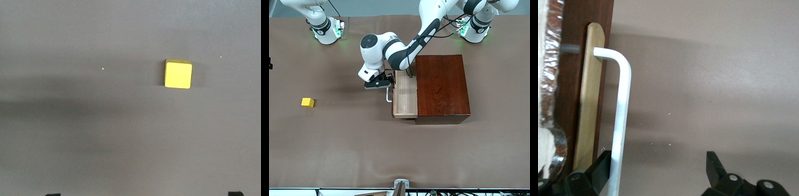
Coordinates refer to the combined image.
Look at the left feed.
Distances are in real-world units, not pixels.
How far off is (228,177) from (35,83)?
19.03 inches

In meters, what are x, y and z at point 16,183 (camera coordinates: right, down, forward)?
(-0.266, 0.201, 0.698)

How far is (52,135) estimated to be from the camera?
655 millimetres

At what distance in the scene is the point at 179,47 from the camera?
574 millimetres

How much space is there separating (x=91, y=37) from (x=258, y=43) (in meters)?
0.343

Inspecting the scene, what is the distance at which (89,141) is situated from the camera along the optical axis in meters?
0.651

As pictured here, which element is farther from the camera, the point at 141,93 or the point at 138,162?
the point at 138,162

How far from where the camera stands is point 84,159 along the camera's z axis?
0.664 meters

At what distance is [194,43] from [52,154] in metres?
0.404

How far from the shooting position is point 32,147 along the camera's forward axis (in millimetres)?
668

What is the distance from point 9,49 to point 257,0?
512 mm

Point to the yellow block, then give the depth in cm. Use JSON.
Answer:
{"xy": [179, 74], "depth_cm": 54.4}

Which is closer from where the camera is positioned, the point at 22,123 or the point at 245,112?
the point at 245,112

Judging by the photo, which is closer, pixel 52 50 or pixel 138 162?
pixel 52 50

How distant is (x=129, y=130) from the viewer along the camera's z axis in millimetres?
634

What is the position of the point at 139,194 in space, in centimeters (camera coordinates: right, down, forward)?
(2.3, 23.2, 67.7)

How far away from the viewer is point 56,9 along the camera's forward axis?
22.76 inches

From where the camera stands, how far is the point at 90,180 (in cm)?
67.8
